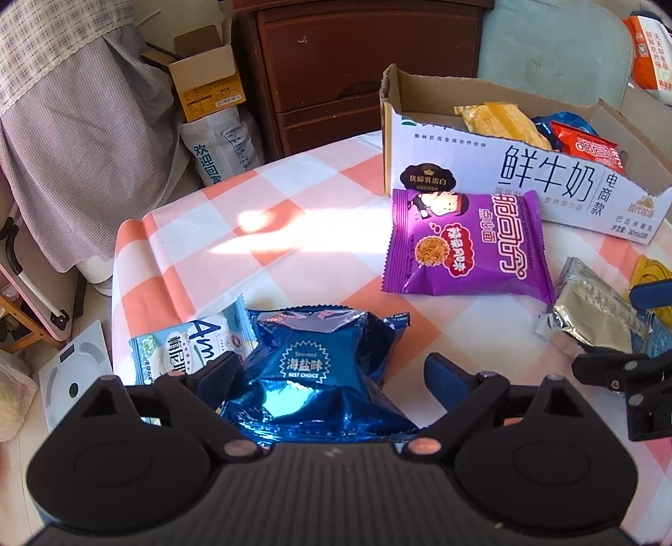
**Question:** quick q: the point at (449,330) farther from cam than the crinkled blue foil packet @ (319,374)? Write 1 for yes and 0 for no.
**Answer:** 1

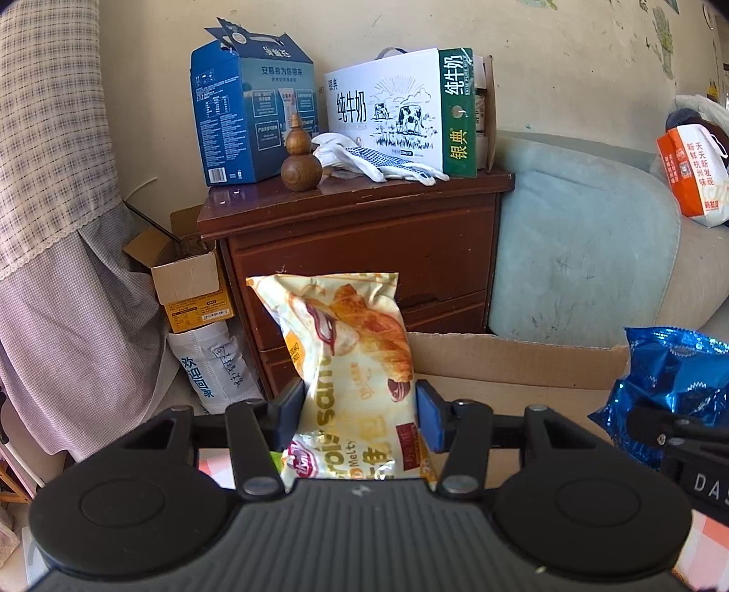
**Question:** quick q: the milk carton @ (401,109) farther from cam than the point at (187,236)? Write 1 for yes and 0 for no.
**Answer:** 0

